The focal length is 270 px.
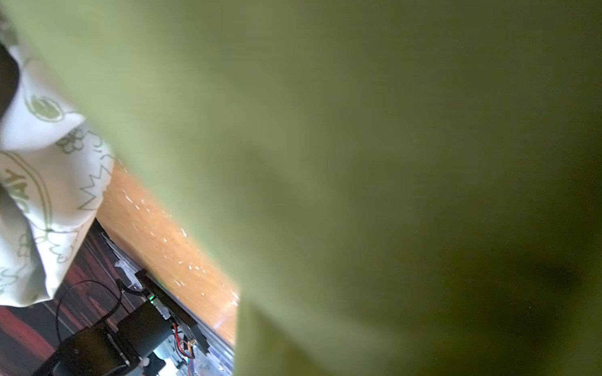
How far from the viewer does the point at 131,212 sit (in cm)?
28.4

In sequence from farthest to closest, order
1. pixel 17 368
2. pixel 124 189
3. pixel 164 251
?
1. pixel 17 368
2. pixel 164 251
3. pixel 124 189

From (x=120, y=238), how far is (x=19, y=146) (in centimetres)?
36.2

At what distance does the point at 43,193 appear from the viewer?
0.482ft

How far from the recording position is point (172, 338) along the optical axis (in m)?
0.394

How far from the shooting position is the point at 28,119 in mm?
131

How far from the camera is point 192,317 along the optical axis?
34.6cm

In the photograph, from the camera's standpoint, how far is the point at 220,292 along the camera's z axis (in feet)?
0.685

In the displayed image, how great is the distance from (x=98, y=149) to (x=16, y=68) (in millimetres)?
47

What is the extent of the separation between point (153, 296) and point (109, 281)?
32.5cm

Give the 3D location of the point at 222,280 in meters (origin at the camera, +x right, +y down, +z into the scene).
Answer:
(-0.056, 0.062, 0.189)

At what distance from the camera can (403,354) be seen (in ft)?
0.240

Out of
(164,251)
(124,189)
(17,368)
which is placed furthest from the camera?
(17,368)

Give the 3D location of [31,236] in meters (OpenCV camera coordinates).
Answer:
(-0.150, 0.026, 0.151)

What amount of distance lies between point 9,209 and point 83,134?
0.050 m

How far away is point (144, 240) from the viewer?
313mm

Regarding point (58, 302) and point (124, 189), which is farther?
point (58, 302)

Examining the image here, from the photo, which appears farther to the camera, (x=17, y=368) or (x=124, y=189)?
(x=17, y=368)

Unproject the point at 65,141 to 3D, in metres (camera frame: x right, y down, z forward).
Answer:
(-0.130, -0.023, 0.154)

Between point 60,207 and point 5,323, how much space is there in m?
0.608

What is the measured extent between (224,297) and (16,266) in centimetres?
12.0

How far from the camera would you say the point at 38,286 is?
0.167 m
